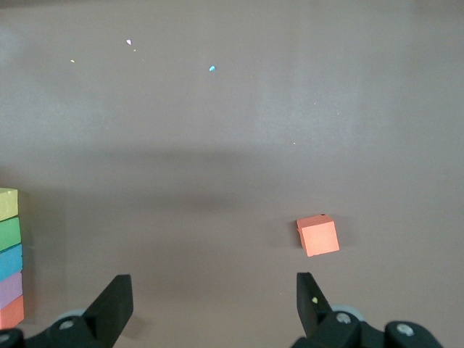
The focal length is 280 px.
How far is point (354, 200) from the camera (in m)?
0.573
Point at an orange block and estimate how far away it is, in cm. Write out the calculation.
Pixel: (317, 233)
Opposite edges: (314, 216), (321, 253)
Span in the image = sqrt((321 - 314)^2 + (253 - 216)^2) = 38 px
True span ≈ 7.3 cm
Distance = focal length * true span / span in the image = 280 * 7.3 / 38 = 53.8 cm
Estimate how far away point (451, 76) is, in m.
0.527
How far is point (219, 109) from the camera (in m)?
0.566
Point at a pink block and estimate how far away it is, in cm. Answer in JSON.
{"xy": [11, 286], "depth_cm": 62.2}
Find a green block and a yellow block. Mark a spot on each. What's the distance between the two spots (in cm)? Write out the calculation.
Green block: at (10, 233), depth ≈ 60.8 cm
Yellow block: at (9, 195), depth ≈ 60.1 cm
Offset across the image ≈ 8.5 cm
Depth offset = 60.8 - 60.1 = 0.7 cm
Total distance = sqrt(offset across the image^2 + depth offset^2) = sqrt(8.5^2 + 0.7^2) = 8.5 cm
